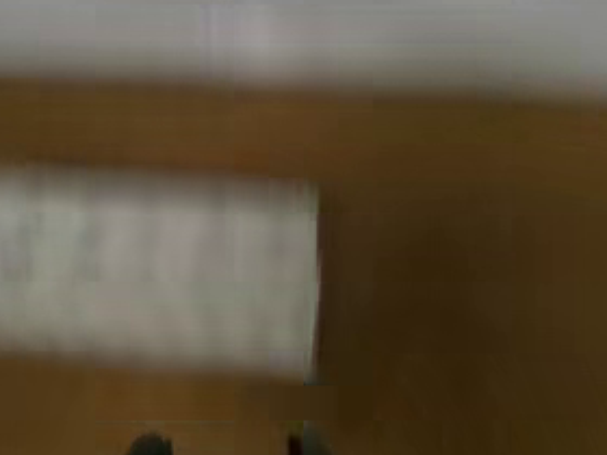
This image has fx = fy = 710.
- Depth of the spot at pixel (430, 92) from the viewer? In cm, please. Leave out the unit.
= 52.9
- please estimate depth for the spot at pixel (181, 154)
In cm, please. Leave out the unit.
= 50.0
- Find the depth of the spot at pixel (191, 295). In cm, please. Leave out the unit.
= 35.0
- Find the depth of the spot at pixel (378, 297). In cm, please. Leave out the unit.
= 44.1
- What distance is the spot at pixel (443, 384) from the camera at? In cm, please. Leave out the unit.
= 41.3
